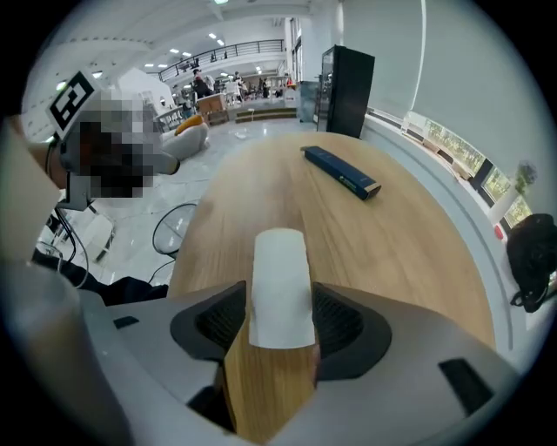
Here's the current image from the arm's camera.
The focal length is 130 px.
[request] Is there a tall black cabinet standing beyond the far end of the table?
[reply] Yes, there is.
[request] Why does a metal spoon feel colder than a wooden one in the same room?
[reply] Metal conducts heat away from the hand faster than wood does.
[request] The table at [383, 260] and the surface at [264, 172]: how much farther off is the second one (inches)?
[reply] about 4.9in
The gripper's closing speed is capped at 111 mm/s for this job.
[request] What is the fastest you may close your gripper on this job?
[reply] I may close my gripper at no more than 111 mm/s.
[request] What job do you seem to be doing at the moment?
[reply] I seem to be handling a white cylindrical object with the gripper at a wooden table.
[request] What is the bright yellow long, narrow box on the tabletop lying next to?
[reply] The long, narrow box is dark blue, not yellow.
